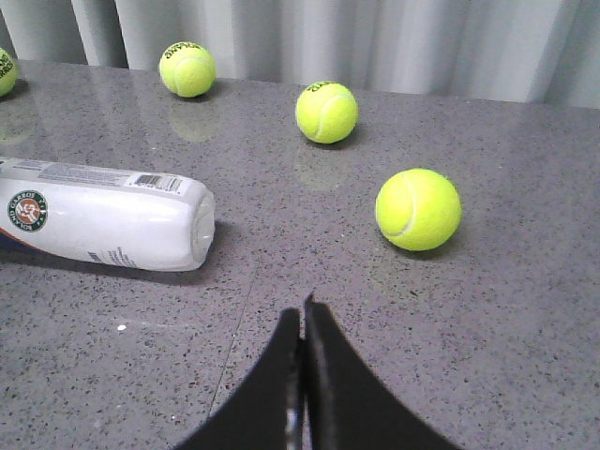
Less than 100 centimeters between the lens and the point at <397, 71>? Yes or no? Yes
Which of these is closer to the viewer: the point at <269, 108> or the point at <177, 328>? The point at <177, 328>
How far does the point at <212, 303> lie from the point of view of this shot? 33.9 centimeters
